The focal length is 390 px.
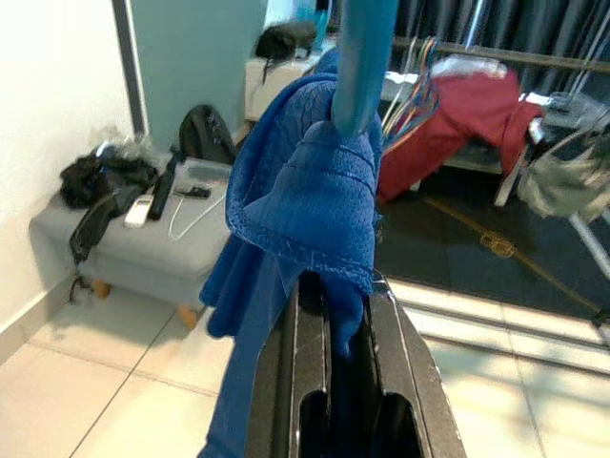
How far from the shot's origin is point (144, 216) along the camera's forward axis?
96.1 centimetres

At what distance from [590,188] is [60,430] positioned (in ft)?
4.138

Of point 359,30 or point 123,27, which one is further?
point 123,27

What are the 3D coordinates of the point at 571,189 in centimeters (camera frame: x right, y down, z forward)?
(55.5, -8.0, 80.7)

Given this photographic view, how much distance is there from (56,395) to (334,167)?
1.100 meters

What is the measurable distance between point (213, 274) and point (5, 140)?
958 mm

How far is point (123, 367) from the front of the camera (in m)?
0.989

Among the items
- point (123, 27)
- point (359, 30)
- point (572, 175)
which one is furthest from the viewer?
point (123, 27)

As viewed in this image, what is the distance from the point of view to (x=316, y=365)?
67 millimetres

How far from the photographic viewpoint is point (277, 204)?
0.093m

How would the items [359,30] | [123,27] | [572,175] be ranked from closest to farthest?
[359,30]
[572,175]
[123,27]

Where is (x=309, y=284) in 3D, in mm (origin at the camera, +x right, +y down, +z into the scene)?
(0, 12, 80)

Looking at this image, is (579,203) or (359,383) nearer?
(359,383)

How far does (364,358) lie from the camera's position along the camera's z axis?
7.3cm

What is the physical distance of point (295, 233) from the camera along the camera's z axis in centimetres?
8.7

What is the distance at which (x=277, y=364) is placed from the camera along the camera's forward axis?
6.9 centimetres

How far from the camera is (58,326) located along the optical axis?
105.4cm

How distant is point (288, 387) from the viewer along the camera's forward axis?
6.4cm

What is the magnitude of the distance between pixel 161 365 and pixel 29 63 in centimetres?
79.5

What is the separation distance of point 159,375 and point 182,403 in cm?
10.1

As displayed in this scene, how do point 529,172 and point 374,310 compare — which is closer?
point 374,310

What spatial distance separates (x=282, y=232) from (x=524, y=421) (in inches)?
45.75

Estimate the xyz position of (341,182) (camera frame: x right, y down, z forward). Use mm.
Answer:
(8, -10, 87)
